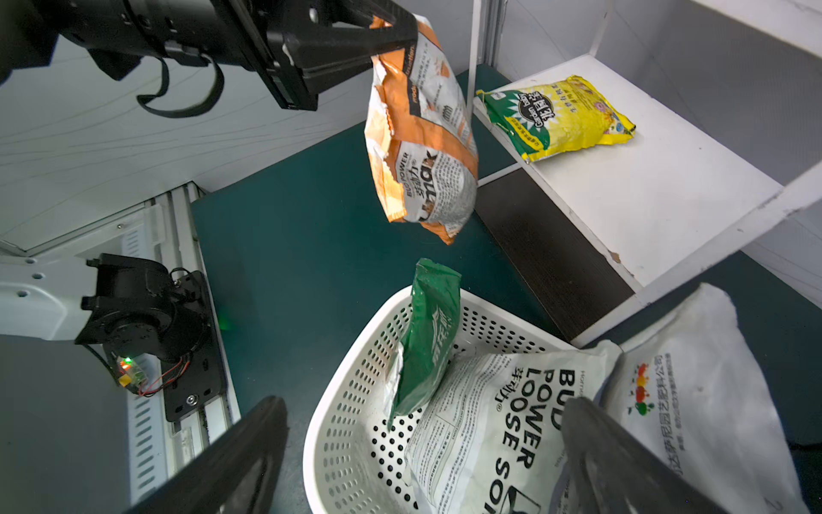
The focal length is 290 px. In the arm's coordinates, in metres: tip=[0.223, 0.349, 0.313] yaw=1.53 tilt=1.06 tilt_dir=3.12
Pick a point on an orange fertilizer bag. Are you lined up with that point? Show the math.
Orange fertilizer bag: at (421, 145)
Where the gripper would land if lowered straight down: (426, 448)
Error right in the picture: about -0.001 m
Error up in the picture: about 0.151 m
Picture right, in the arm's axes = (cos(yaw), sin(yaw)) = (cos(1.53), sin(1.53)) = (0.041, 0.999)
Picture up, in the arm's axes = (-sin(yaw), cos(yaw)) = (-0.999, 0.041)
Move = error right * picture right + error up * picture up = -0.001 * (0.041, 0.999) + 0.151 * (-0.999, 0.041) = (-0.151, 0.005) m
Target = tip + move = (0.223, 0.349) + (-0.151, 0.005) = (0.072, 0.354) m
Distance to move = sqrt((-0.151)^2 + 0.005^2) = 0.151 m
Lined up (within 0.02 m)? 0.151 >= 0.02, so no
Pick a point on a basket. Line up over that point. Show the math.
Basket: at (352, 452)
Where the gripper would land if lowered straight down: (426, 448)
Error right in the picture: about -0.087 m
Error up in the picture: about -0.003 m
Picture right, in the arm's axes = (cos(yaw), sin(yaw)) = (cos(1.53), sin(1.53)) = (0.041, 0.999)
Picture up, in the arm's axes = (-sin(yaw), cos(yaw)) = (-0.999, 0.041)
Move = error right * picture right + error up * picture up = -0.087 * (0.041, 0.999) + (-0.003) * (-0.999, 0.041) = (-0.001, -0.087) m
Target = tip + move = (0.223, 0.349) + (-0.001, -0.087) = (0.222, 0.262) m
Distance to move = sqrt((-0.001)^2 + (-0.087)^2) = 0.087 m
Already lined up (within 0.02 m)? 0.087 >= 0.02, so no
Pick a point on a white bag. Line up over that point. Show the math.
White bag: at (686, 395)
Where the gripper would land if lowered straight down: (426, 448)
Error right in the picture: about 0.148 m
Error up in the picture: about 0.019 m
Picture right, in the arm's axes = (cos(yaw), sin(yaw)) = (cos(1.53), sin(1.53)) = (0.041, 0.999)
Picture up, in the arm's axes = (-sin(yaw), cos(yaw)) = (-0.999, 0.041)
Move = error right * picture right + error up * picture up = 0.148 * (0.041, 0.999) + 0.019 * (-0.999, 0.041) = (-0.013, 0.149) m
Target = tip + move = (0.223, 0.349) + (-0.013, 0.149) = (0.210, 0.498) m
Distance to move = sqrt((-0.013)^2 + 0.149^2) = 0.150 m
Already lined up (within 0.02 m)? 0.150 >= 0.02, so no
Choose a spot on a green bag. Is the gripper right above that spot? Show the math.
Green bag: at (421, 359)
Where the gripper would land if lowered straight down: (426, 448)
Error right in the picture: about -0.003 m
Error up in the picture: about 0.052 m
Picture right, in the arm's axes = (cos(yaw), sin(yaw)) = (cos(1.53), sin(1.53)) = (0.041, 0.999)
Picture up, in the arm's axes = (-sin(yaw), cos(yaw)) = (-0.999, 0.041)
Move = error right * picture right + error up * picture up = -0.003 * (0.041, 0.999) + 0.052 * (-0.999, 0.041) = (-0.052, -0.001) m
Target = tip + move = (0.223, 0.349) + (-0.052, -0.001) = (0.171, 0.348) m
Distance to move = sqrt((-0.052)^2 + (-0.001)^2) = 0.052 m
Lined up (within 0.02 m)? 0.052 >= 0.02, so no
